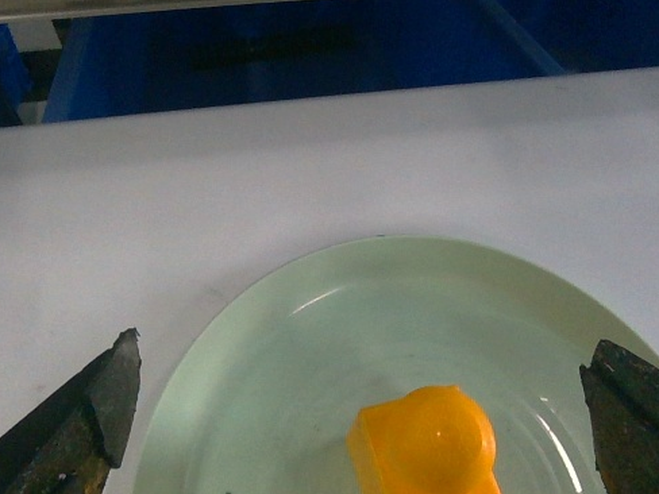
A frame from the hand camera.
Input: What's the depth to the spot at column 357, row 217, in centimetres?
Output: Approximately 24.3 cm.
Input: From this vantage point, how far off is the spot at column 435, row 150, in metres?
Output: Somewhere near 0.270 m.
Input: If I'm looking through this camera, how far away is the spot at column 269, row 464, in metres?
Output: Roughly 0.179 m.
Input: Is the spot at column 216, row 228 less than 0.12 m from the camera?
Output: nope
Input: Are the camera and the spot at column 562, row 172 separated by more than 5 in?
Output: yep
